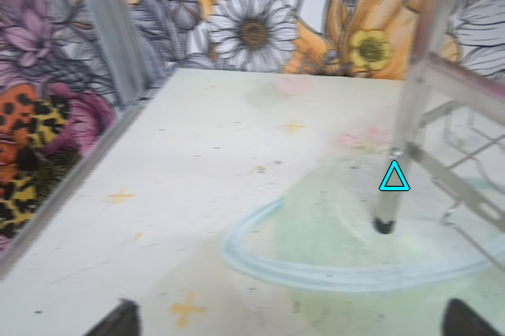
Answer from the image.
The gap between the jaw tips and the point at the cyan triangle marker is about 154 millimeters.
